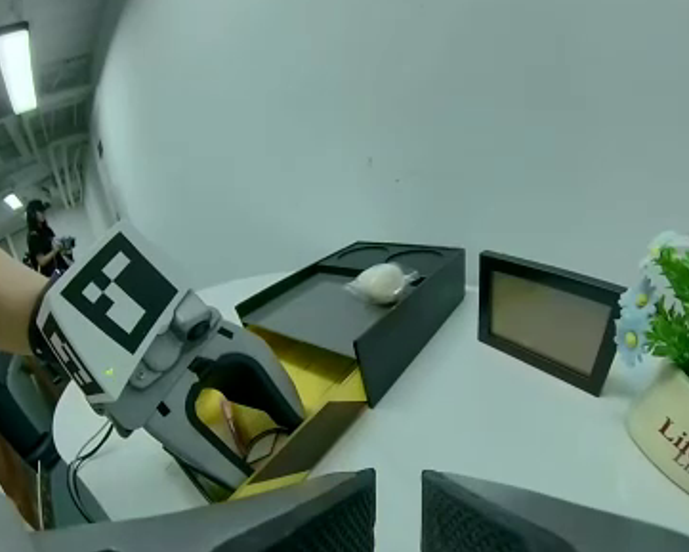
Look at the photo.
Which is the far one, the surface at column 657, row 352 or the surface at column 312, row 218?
the surface at column 312, row 218
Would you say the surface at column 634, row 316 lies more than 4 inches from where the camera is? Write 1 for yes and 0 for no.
1
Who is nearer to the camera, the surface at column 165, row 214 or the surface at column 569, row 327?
the surface at column 569, row 327
